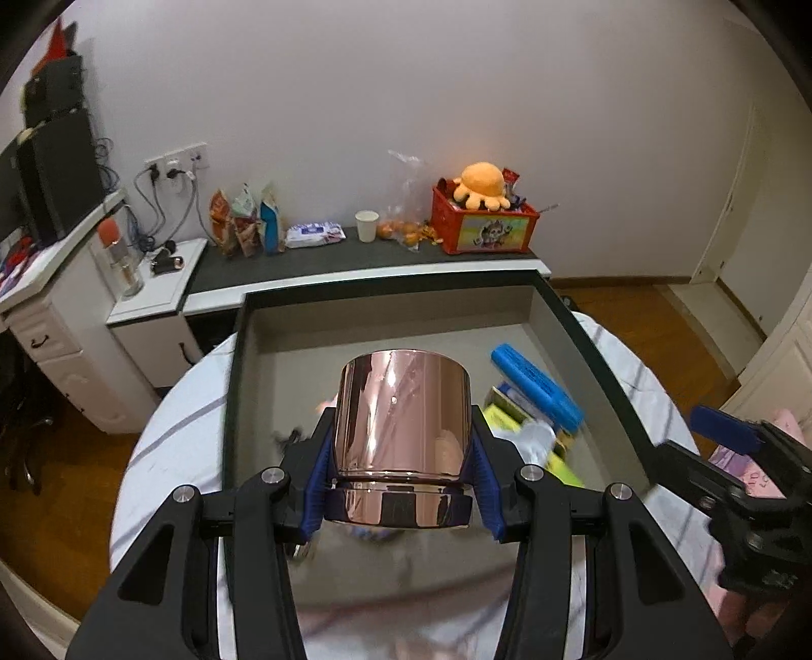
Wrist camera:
toward the rose-gold metal cup, the camera-relative depth direction for the plush doll: closer
the on-screen vertical direction for getting the rose-gold metal cup to the plush doll is up
